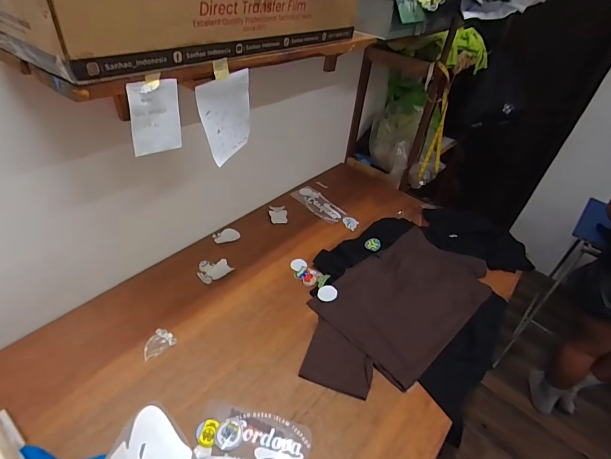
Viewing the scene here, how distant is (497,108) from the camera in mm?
1806

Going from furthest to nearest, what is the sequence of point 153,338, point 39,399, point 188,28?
point 153,338 → point 39,399 → point 188,28

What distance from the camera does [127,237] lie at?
103.3cm

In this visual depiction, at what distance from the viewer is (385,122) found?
1.62 metres

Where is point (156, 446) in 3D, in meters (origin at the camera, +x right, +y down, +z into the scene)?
(-0.107, 0.156, 0.254)

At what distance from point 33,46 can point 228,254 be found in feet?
2.59

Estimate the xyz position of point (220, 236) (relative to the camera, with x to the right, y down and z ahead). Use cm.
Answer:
(-29.4, 2.6, 121.9)

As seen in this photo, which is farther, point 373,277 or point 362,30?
point 373,277

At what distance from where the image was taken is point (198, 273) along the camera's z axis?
108.1 centimetres

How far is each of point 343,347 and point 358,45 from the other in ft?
2.50

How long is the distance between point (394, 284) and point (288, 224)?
439 mm

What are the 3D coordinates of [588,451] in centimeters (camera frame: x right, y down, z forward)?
(132.1, 103.4, 163.9)

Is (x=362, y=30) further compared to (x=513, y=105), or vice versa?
(x=513, y=105)

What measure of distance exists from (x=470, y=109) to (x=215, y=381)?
5.976ft

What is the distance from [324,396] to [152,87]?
0.74 metres

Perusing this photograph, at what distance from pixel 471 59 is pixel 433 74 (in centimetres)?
30.2

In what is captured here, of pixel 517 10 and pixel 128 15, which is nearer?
pixel 128 15

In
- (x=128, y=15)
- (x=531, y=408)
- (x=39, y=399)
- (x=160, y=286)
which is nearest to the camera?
(x=128, y=15)

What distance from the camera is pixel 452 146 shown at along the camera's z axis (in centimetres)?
209.6

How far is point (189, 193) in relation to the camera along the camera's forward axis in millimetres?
1126

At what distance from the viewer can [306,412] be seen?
80.2 cm

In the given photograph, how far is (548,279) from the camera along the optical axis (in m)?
2.18

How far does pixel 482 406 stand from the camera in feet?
5.39
